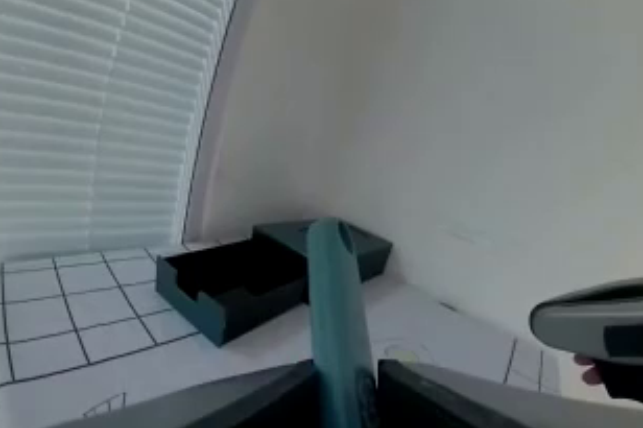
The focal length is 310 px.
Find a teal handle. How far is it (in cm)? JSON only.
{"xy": [343, 355], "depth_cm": 10.2}
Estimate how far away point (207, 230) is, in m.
0.547
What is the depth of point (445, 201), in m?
0.575
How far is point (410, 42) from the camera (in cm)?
60.1
